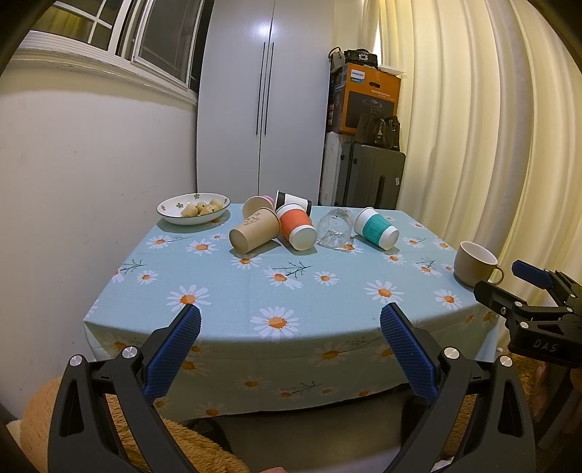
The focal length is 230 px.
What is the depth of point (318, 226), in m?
0.525
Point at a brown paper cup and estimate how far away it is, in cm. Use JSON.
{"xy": [255, 233], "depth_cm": 41.0}
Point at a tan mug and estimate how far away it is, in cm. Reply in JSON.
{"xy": [475, 264], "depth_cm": 33.1}
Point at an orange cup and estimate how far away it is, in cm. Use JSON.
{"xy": [297, 227], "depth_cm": 42.9}
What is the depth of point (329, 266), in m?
0.409
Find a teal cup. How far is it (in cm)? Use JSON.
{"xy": [377, 227], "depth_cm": 47.2}
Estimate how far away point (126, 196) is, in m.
0.705
